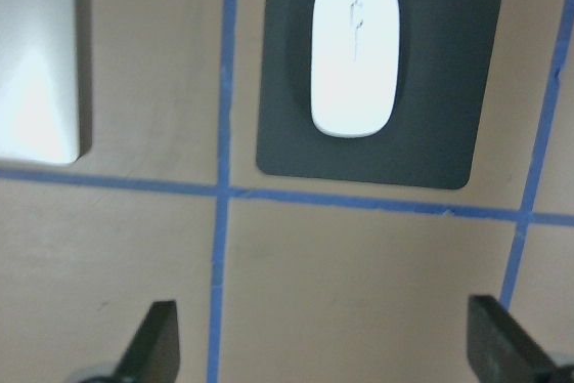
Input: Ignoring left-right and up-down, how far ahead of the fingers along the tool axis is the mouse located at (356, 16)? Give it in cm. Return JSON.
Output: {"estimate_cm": 17}
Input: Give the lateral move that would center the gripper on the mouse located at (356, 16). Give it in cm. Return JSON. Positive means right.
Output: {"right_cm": 4}
